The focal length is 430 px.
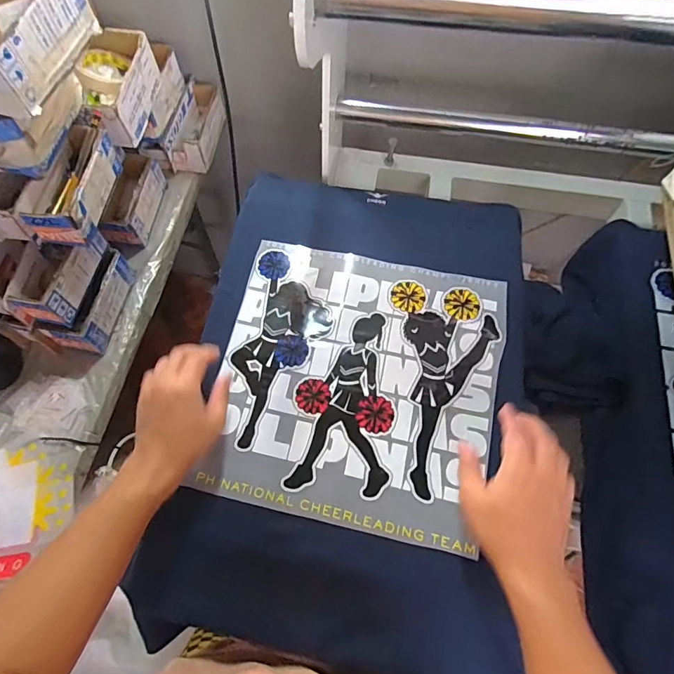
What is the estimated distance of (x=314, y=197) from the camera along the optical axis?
64.3 centimetres

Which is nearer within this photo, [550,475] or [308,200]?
[550,475]

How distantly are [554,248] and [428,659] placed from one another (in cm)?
102.5

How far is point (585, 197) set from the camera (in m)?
0.87

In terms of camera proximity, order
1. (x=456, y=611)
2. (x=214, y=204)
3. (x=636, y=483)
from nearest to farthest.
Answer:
1. (x=456, y=611)
2. (x=636, y=483)
3. (x=214, y=204)

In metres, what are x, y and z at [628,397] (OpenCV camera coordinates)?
(0.366, 0.075, 0.584)

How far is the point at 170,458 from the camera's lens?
1.302ft

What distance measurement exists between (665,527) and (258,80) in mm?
892

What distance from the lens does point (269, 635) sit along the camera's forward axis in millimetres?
418

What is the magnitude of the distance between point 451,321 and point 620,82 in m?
0.52

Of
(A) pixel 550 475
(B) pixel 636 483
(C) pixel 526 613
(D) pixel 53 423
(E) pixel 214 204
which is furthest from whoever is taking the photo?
(E) pixel 214 204

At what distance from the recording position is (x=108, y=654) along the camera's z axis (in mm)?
828

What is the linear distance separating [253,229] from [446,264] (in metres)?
0.28

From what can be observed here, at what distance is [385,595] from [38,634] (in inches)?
12.29

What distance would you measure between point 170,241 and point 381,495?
1.931 ft

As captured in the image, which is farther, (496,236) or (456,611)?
(496,236)

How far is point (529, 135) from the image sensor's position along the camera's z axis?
0.67 m

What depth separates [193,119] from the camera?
2.836 feet

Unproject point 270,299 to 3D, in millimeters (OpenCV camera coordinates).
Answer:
(-93, -52, 576)

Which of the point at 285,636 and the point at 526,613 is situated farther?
the point at 285,636

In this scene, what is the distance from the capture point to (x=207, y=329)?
21.76 inches

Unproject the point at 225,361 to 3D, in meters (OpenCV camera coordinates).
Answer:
(-0.143, 0.031, 0.534)

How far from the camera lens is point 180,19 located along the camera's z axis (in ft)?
2.49
